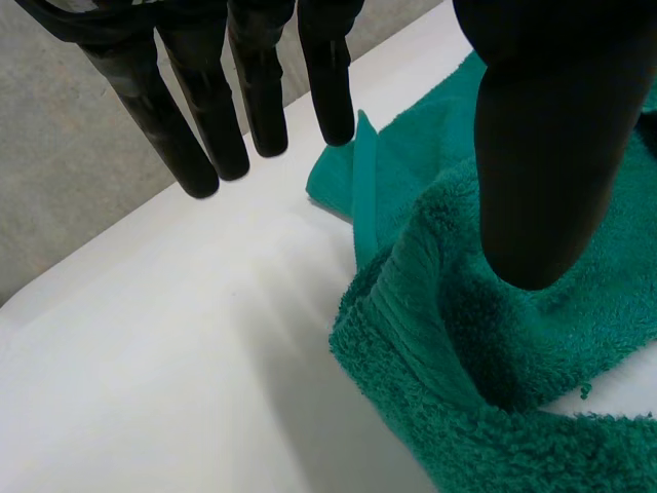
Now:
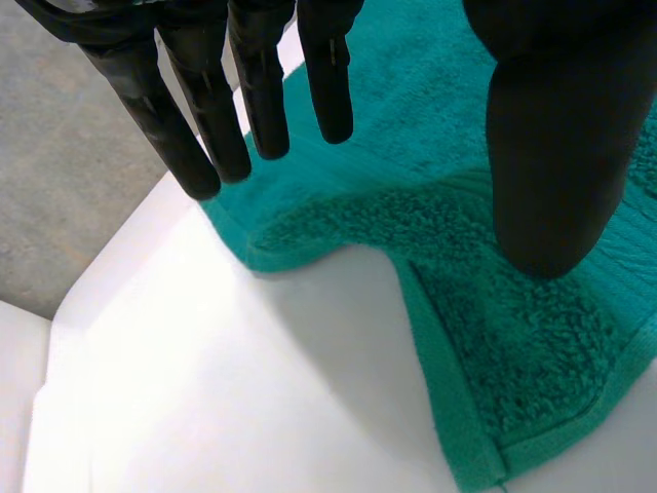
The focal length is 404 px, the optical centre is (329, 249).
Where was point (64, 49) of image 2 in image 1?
[72, 100]
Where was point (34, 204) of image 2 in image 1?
[12, 213]
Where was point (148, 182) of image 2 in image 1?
[116, 215]
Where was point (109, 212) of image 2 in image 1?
[75, 231]
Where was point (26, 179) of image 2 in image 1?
[11, 191]
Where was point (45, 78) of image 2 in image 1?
[51, 119]
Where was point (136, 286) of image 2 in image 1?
[64, 308]
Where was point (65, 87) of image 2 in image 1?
[65, 128]
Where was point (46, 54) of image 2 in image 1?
[57, 102]
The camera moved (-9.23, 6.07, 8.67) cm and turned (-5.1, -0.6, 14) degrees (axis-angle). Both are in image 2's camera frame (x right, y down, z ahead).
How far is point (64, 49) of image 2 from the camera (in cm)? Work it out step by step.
Match in image 1: (72, 100)
Lens distortion: small
Corrected for the turn = (72, 100) rotated by (5.1, 0.6, -14) degrees = (37, 128)
Parallax in y = 128 − 49 = 79 px
Pixels from centre = 128 − 249 = -121 px
Depth = (focal length × move down − pixels from centre × move ahead) / parallax = (404 × 6.07 − (-121) × 8.67) / 79 = (2452.28 − (-1049.07)) / 79 = 3501.35 / 79 = 44.3 cm
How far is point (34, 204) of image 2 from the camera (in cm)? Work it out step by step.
Match in image 1: (12, 213)
Lens distortion: small
Corrected for the turn = (12, 213) rotated by (5.1, 0.6, -14) degrees = (14, 255)
Parallax in y = 255 − 204 = 51 px
Pixels from centre = 255 − 249 = 6 px
Depth = (focal length × move down − pixels from centre × move ahead) / parallax = (404 × 6.07 − 6 × 8.67) / 51 = (2452.28 − 52.02) / 51 = 2400.26 / 51 = 47.1 cm
